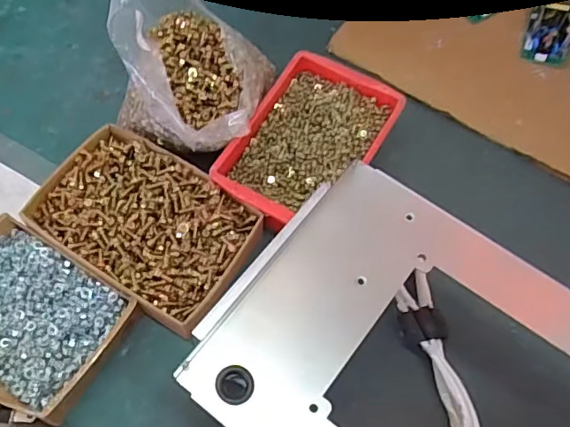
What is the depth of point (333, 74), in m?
0.551
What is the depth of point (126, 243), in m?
0.530
